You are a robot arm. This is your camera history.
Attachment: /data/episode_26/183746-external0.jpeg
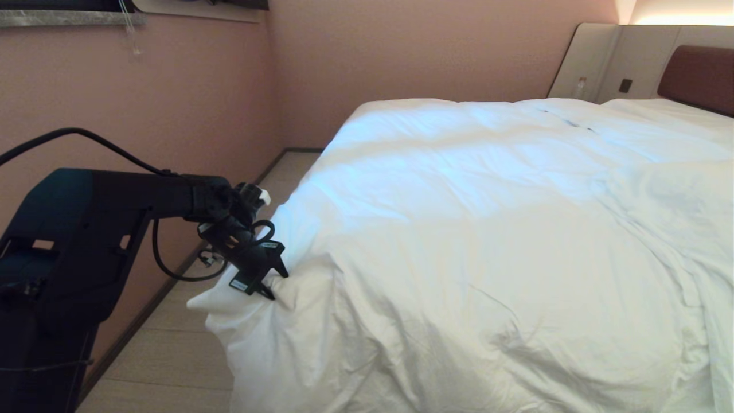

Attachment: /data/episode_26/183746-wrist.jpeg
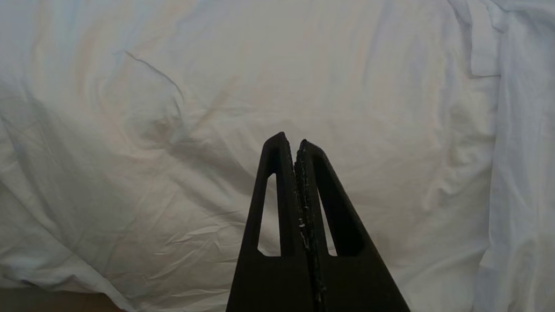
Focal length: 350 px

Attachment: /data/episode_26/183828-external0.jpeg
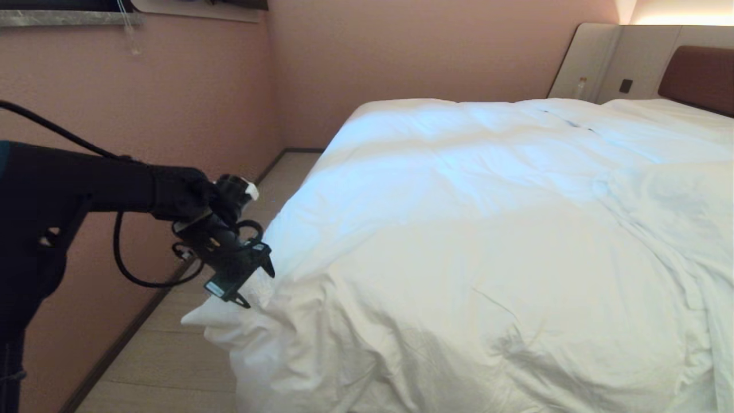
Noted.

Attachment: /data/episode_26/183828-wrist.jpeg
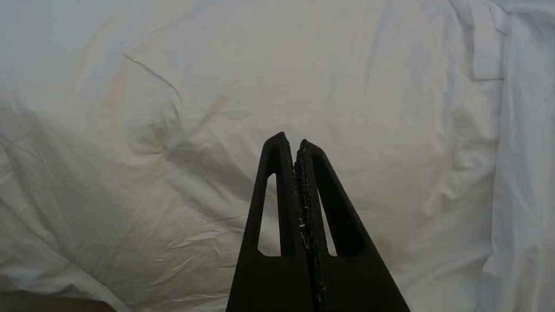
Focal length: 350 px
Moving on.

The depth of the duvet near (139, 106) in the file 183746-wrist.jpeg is thirty-seven centimetres.
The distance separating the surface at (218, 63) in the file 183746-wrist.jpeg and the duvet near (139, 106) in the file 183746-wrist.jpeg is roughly ten centimetres.
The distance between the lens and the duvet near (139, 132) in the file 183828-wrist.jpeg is thirty-seven centimetres.
